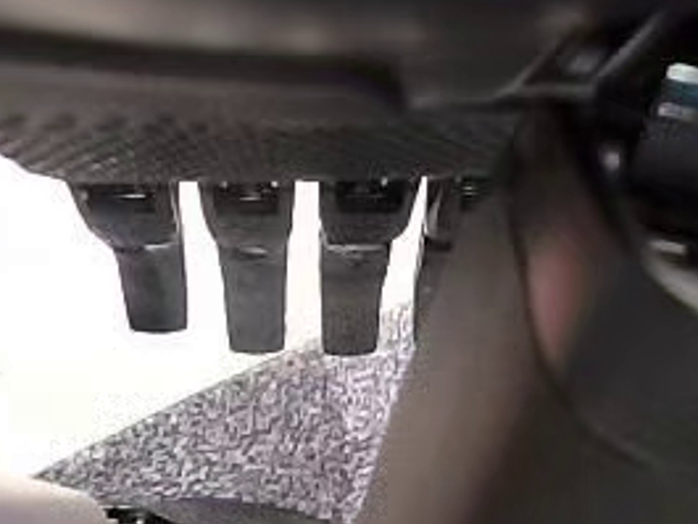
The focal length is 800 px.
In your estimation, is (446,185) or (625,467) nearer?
(625,467)

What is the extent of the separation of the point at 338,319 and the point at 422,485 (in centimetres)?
13.0

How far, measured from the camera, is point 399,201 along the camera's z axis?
138mm

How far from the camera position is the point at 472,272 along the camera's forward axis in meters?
0.071

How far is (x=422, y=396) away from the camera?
0.247ft

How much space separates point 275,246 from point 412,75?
10.9cm

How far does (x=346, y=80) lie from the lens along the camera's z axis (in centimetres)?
6.0

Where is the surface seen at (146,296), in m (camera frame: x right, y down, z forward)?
(-0.043, 0.007, 0.167)

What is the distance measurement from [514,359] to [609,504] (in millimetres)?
12

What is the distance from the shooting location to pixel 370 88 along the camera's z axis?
0.203 feet

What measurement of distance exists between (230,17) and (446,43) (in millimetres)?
15

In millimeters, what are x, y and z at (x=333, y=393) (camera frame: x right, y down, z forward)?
(-9, 74, 440)

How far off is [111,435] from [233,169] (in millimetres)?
373

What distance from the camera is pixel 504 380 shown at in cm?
5.9

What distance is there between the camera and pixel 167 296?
0.169 m

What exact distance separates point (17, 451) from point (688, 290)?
0.439 meters

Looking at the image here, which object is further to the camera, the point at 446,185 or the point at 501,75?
the point at 446,185

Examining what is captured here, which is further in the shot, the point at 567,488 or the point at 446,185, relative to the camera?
the point at 446,185

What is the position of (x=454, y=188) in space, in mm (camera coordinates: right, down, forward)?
(17, -11, 135)

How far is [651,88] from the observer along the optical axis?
0.058 m

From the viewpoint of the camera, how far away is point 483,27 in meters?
0.056
